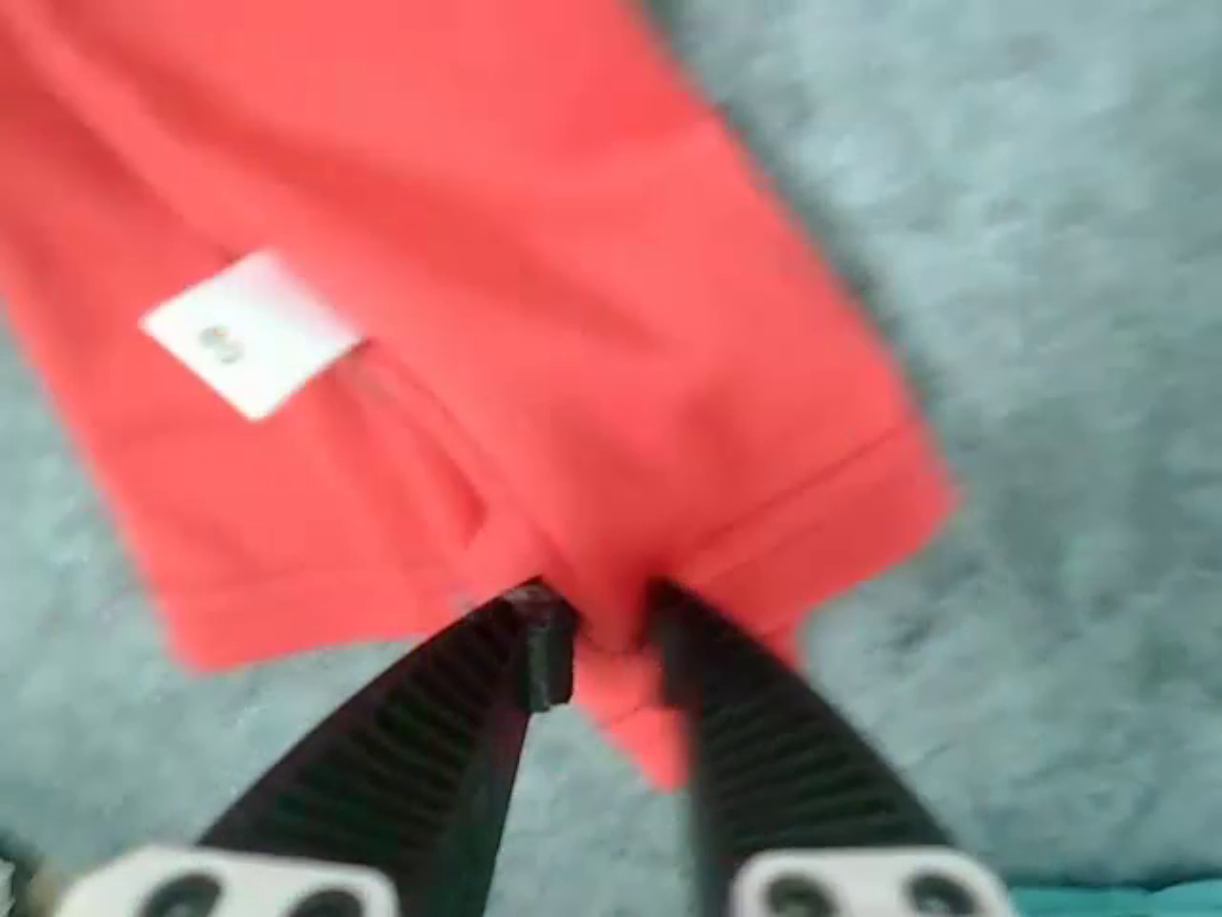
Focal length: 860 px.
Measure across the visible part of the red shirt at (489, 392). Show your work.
True size ≈ 14.3 cm
Endpoints: (52, 392), (902, 392)
Apparent size = 902 - 52 = 850 px
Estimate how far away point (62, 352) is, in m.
0.144
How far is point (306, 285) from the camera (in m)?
0.128
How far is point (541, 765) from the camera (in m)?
0.188
